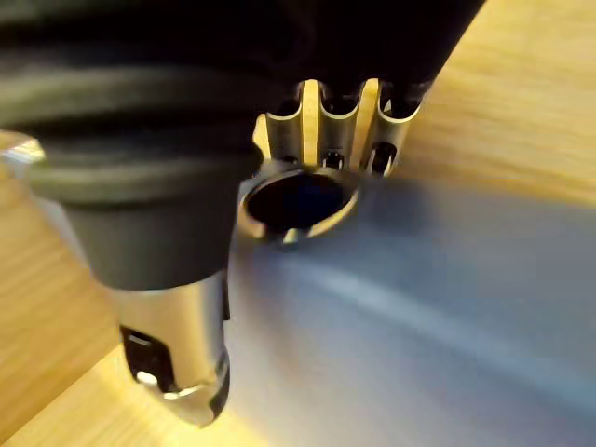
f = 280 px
**Question:** For the log: distance between the spot at pixel <109, 127> and the folder near <438, 318> in cm? A rough figure will do.
**Answer:** Around 10 cm

**Question:** What's the 3D distance the spot at pixel <542, 311> to the spot at pixel <256, 81> in cm? A rough figure will do.
**Answer:** Around 11 cm

**Question:** How far does the camera sit from the spot at pixel <542, 311> in cm? A rough figure will do.
**Answer:** Around 9 cm

**Question:** Measure how far the spot at pixel <219, 281> and the spot at pixel <17, 332> are from each other. Report lengths in cm. A rough figure will do.
**Answer:** Around 30 cm

**Question:** Please estimate how far the spot at pixel <80, 378> lies from the spot at pixel <254, 158>. Report lengths in cm. A rough figure will do.
**Answer:** Around 39 cm

**Question:** Does the spot at pixel <219, 281> fall at a range of less than 3 cm from the camera? Write 1 for yes and 0 for no.
**Answer:** 0

**Question:** From this vantage point, how far off is the spot at pixel <109, 127> in cm? A rough figure will do.
**Answer:** Around 4 cm

